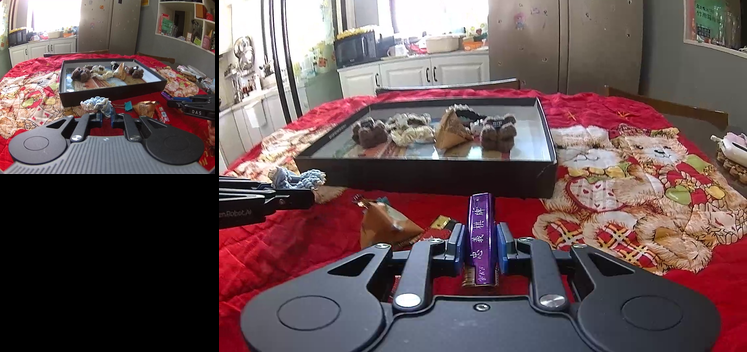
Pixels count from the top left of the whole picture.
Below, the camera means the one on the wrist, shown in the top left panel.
depth check: the brown paper packet at (145, 108) beyond the teal binder clip at (128, 105)? -> No
how far apart the brown paper packet at (145, 108) and the refrigerator at (107, 26)
A rough figure will do. Spell it out. -> Fifty-four inches
What's the spatial distance between the teal binder clip at (128, 105) and the shallow black box at (86, 97)? A rough figure will do. Spell it out. -> Four inches
which is deeper the refrigerator at (107, 26) or the red wrapper at (162, 113) -> The refrigerator
Do you think the point at (73, 3) or the shallow black box at (86, 97) is closer to the camera? -> The shallow black box at (86, 97)
Estimate how far from the lens the point at (31, 115) is. A rough figure will do. Spell it out. -> Seven inches
distance from camera to the point at (46, 33)? A rough figure will do. Spell it out. -> Fifty-eight inches
how far away is the red wrapper at (162, 113) from the point at (135, 104)
A rough figure will do. Spell it out. -> Three inches
